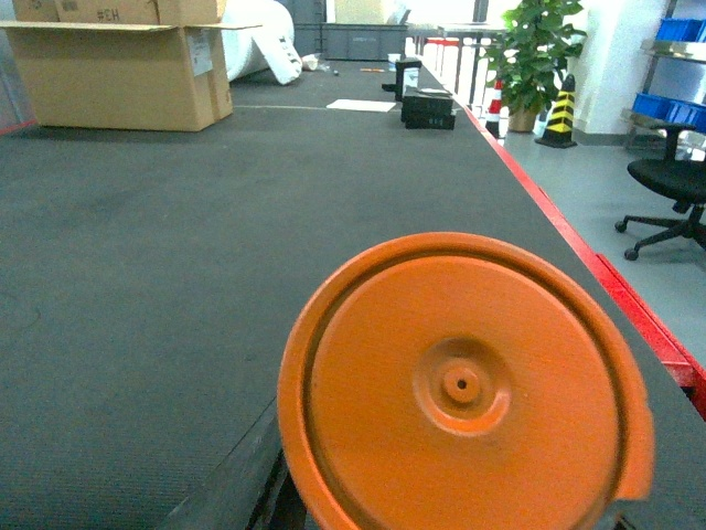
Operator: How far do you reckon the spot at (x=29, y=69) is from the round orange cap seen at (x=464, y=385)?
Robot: Around 147.0 centimetres.
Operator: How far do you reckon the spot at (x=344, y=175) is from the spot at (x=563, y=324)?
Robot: Around 87.0 centimetres.
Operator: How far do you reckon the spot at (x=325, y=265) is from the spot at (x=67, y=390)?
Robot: Around 31.0 centimetres.
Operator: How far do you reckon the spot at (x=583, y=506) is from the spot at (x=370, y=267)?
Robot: Around 4.6 centimetres.
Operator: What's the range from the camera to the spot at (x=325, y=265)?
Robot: I'd estimate 58.3 centimetres.
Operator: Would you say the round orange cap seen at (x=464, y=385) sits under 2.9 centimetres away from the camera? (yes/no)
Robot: No
